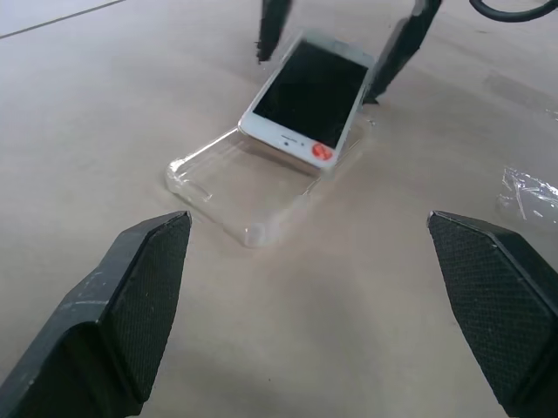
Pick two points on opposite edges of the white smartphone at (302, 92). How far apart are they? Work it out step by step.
Real span ≈ 5.4 cm
Edges: (270, 77), (353, 115)
Span in the image = √((353 − 270)² + (115 − 77)²) = 91 px
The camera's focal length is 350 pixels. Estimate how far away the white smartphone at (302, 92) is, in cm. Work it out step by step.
Depth = focal length × real span / span in the image = 350 × 5.4 / 91 = 20.8 cm
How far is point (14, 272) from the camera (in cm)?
11.3
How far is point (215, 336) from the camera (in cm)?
11.5
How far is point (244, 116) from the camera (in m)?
0.183
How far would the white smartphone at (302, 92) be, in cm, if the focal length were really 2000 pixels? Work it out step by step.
Depth = focal length × real span / span in the image = 2000 × 5.4 / 91 = 118.7 cm
